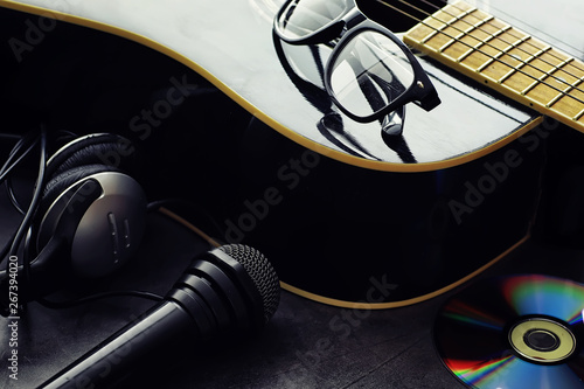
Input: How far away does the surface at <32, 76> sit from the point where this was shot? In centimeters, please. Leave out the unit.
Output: 76.3
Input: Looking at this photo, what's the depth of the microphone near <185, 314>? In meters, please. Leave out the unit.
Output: 0.638
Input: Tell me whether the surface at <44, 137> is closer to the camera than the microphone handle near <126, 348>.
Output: no
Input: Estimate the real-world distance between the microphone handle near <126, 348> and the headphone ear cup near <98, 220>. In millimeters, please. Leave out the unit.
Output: 80
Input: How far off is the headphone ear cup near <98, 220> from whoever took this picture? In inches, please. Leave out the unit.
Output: 26.2
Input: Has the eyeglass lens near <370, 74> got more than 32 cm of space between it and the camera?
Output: yes
